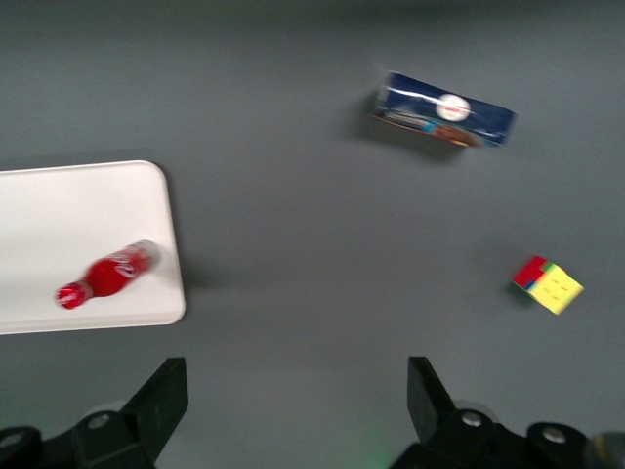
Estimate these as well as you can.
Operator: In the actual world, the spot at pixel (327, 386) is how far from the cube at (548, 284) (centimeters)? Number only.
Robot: 39
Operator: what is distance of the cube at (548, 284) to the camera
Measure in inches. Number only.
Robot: 22
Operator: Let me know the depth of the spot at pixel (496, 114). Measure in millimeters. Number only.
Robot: 435
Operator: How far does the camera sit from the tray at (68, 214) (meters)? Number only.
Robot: 0.59
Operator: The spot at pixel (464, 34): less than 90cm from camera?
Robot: Yes.
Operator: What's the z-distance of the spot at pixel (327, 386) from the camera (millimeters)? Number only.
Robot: 650
